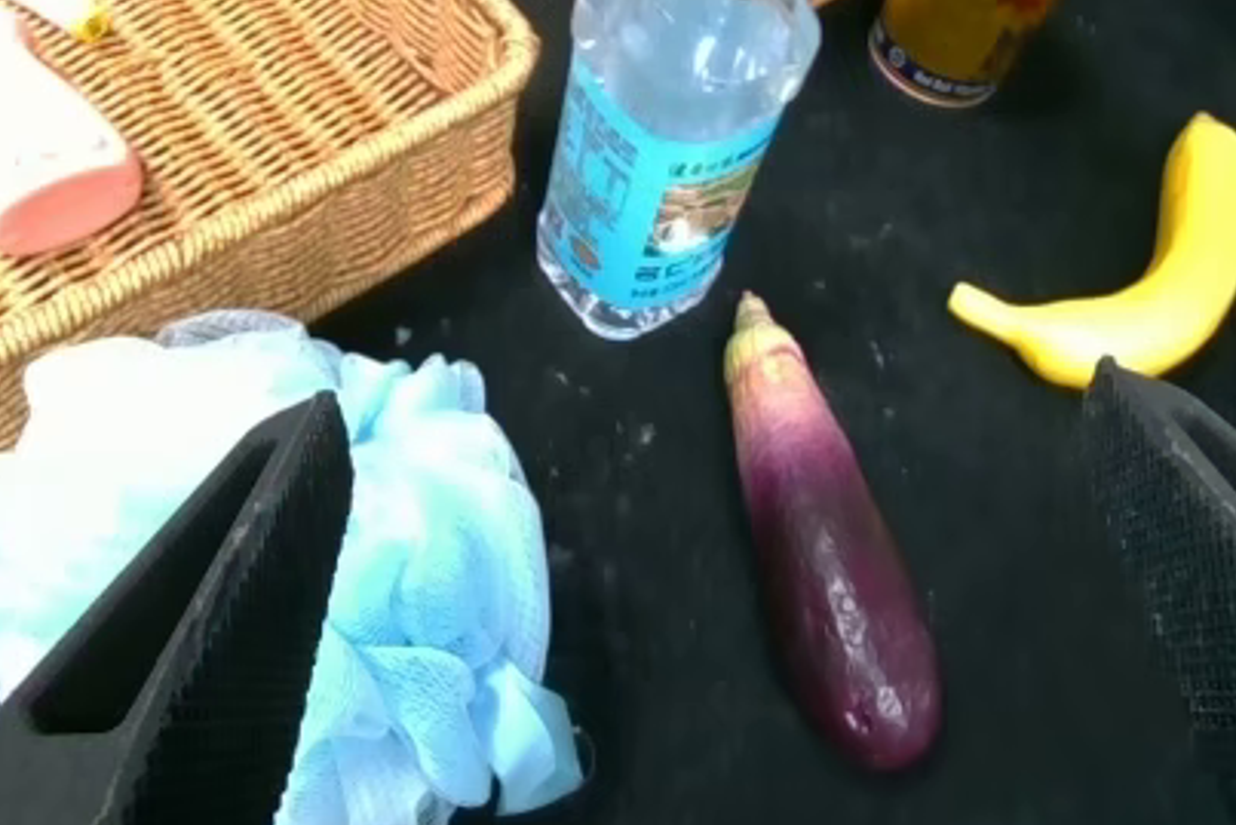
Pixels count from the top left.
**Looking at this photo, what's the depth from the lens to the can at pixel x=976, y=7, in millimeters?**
about 409 mm

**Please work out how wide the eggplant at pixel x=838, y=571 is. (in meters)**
about 0.040 m

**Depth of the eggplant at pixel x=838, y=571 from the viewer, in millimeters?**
about 296 mm

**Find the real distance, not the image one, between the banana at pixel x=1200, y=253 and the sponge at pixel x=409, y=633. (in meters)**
about 0.353 m

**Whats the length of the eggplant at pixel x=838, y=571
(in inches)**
about 6.5 in

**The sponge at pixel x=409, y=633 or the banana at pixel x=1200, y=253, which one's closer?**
the sponge

